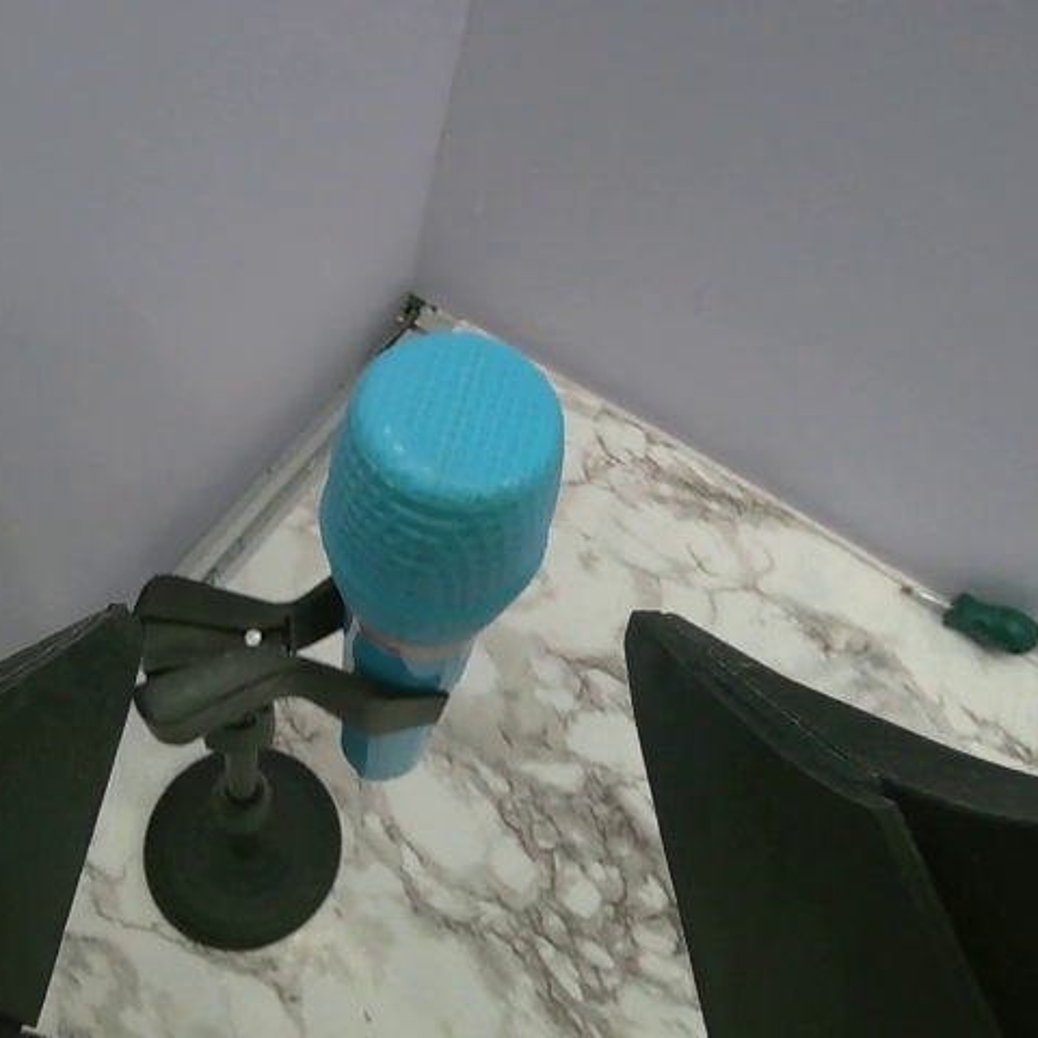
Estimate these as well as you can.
(1) distance from camera to the short stand at (x=232, y=799)?
Solution: around 352 mm
(2) distance from camera to the microphone?
Solution: around 133 mm
(3) Find the distance between the short stand at (x=232, y=799) and the microphone at (x=444, y=481).
Solution: around 263 mm
